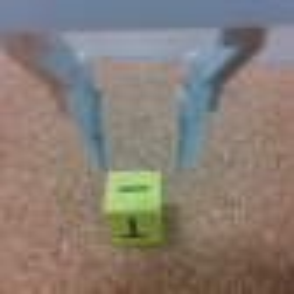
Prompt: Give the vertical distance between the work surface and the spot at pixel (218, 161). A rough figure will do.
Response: 0 cm

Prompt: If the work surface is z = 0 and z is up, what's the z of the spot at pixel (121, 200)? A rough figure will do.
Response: 4 cm

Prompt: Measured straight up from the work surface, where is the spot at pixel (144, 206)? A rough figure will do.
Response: 3 cm

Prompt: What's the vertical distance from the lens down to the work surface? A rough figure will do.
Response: 21 cm

